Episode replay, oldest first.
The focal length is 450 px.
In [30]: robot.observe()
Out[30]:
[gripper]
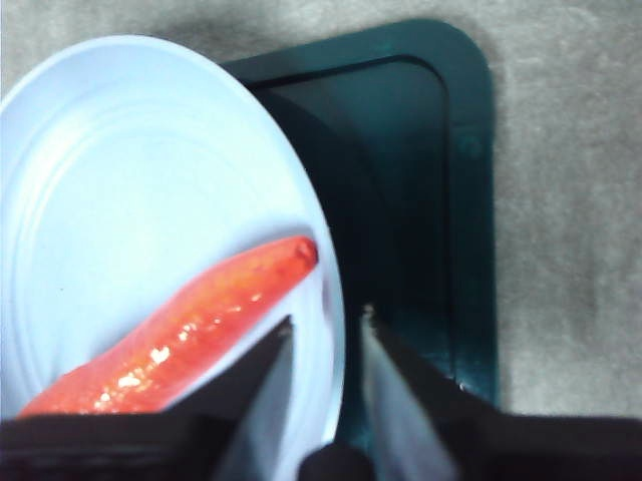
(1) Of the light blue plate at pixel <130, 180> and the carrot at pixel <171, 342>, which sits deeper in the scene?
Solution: the light blue plate
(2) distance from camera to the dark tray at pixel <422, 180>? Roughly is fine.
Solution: approximately 14 cm
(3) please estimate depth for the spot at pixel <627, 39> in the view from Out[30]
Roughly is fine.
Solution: approximately 12 cm
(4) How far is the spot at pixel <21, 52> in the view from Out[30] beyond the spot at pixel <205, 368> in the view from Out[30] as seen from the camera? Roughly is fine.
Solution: approximately 8 cm
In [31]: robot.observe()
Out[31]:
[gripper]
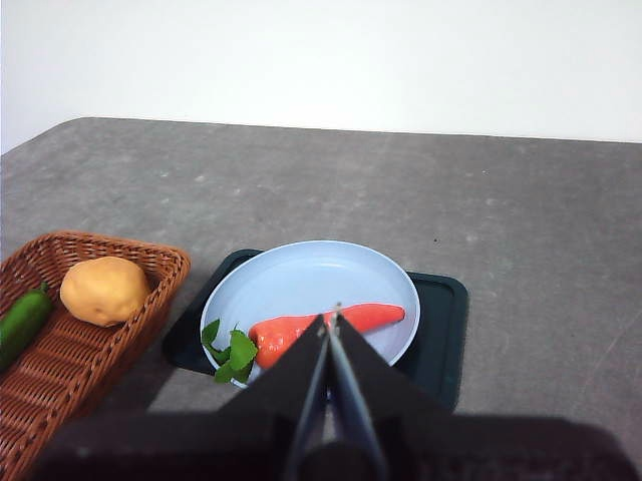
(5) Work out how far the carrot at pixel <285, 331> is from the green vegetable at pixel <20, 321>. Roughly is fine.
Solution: approximately 25 cm
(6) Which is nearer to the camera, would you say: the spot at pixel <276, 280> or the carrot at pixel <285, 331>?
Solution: the carrot at pixel <285, 331>
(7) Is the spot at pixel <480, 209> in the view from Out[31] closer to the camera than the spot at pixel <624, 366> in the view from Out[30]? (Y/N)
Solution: N
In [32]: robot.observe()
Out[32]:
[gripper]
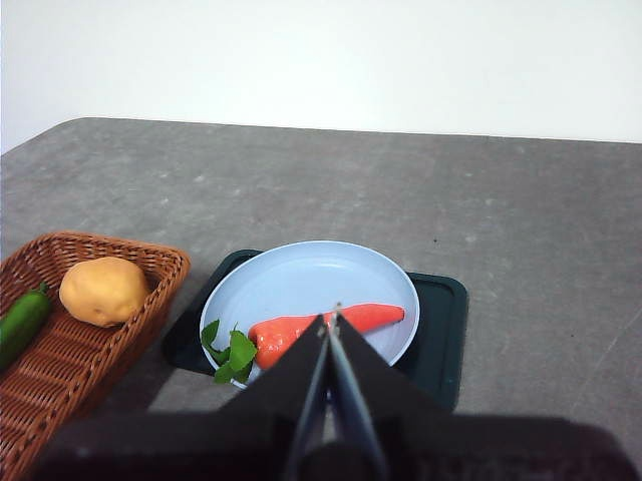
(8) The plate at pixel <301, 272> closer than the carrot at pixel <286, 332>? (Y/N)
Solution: N
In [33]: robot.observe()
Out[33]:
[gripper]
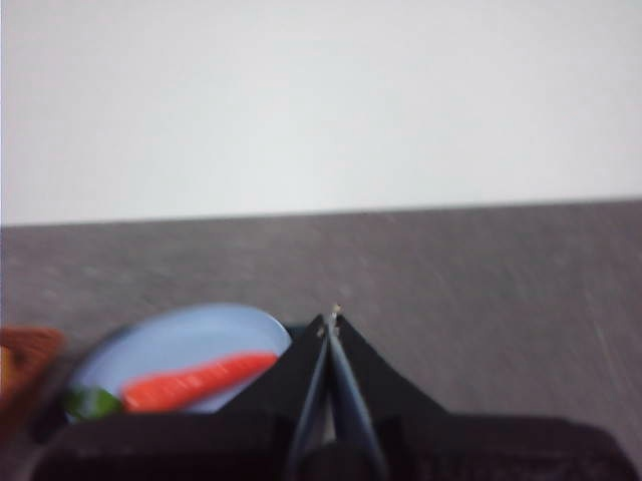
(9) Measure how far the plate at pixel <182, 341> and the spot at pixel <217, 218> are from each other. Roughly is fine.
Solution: approximately 40 cm
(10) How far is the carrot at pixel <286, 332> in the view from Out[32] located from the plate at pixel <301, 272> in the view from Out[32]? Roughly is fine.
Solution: approximately 11 cm
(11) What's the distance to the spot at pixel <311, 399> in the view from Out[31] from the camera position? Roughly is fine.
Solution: approximately 9 cm
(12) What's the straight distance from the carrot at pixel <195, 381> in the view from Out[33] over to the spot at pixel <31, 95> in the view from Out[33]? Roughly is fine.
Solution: approximately 69 cm
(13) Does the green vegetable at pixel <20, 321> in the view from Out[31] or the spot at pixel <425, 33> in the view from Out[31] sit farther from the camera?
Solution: the spot at pixel <425, 33> in the view from Out[31]
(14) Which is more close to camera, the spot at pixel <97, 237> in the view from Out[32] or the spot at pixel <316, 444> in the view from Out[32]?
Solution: the spot at pixel <316, 444> in the view from Out[32]
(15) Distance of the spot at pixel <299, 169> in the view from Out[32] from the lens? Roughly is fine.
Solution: approximately 69 cm
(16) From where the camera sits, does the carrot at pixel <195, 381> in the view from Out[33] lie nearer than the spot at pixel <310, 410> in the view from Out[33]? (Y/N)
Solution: N
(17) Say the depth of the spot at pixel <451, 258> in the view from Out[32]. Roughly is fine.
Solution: approximately 50 cm
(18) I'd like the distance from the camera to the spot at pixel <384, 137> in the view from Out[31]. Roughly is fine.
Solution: approximately 75 cm
